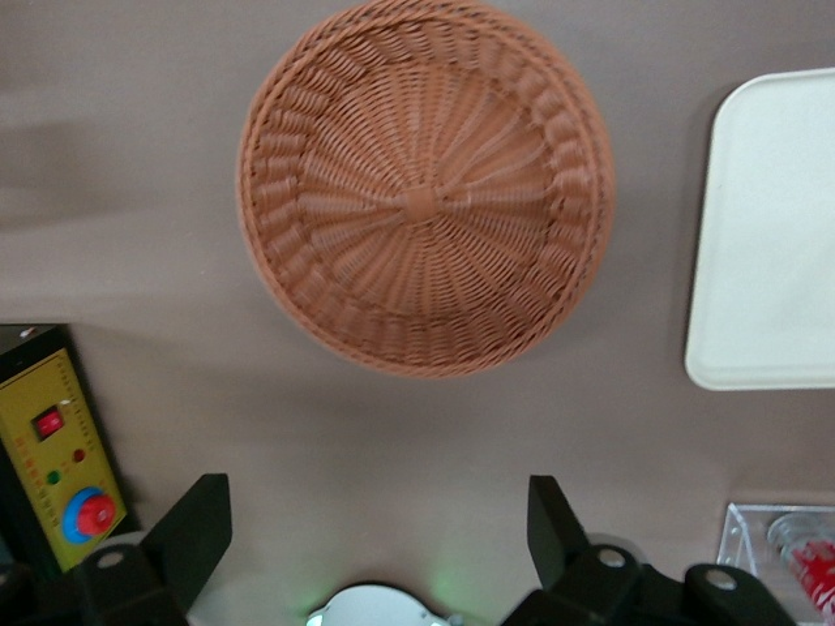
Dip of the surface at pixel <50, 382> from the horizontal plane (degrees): 88
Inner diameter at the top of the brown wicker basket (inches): 10.8
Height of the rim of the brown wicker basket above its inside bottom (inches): 1.8
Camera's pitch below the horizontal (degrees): 67
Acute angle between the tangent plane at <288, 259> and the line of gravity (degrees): 31
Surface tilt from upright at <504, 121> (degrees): 89
